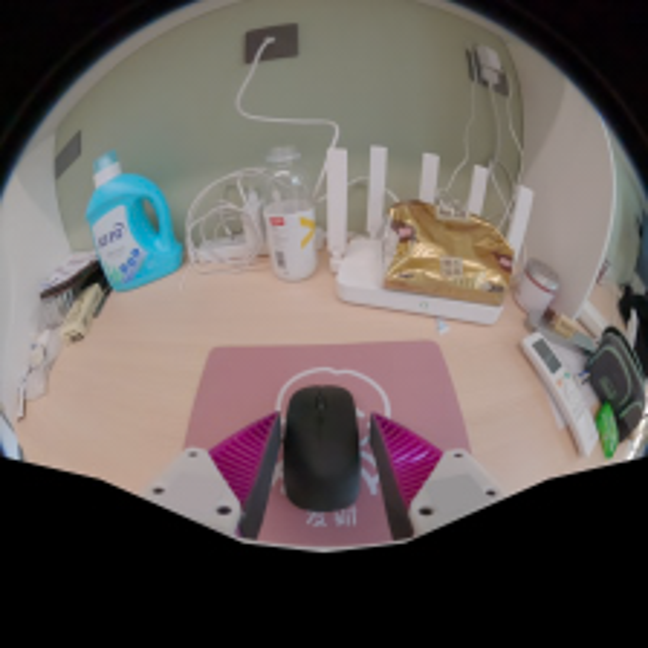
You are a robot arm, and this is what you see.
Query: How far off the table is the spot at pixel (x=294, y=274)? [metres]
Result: 0.015 m.
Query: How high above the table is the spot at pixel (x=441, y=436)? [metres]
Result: 0.000 m.
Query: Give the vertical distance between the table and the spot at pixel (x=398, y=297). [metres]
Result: 0.025 m.
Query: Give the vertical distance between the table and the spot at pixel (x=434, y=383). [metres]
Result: 0.000 m.
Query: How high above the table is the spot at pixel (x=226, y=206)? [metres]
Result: 0.081 m.
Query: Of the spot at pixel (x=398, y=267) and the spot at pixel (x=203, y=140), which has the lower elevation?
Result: The spot at pixel (x=398, y=267).
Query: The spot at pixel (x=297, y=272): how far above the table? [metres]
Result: 0.020 m.
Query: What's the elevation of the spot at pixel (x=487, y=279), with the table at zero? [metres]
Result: 0.067 m.
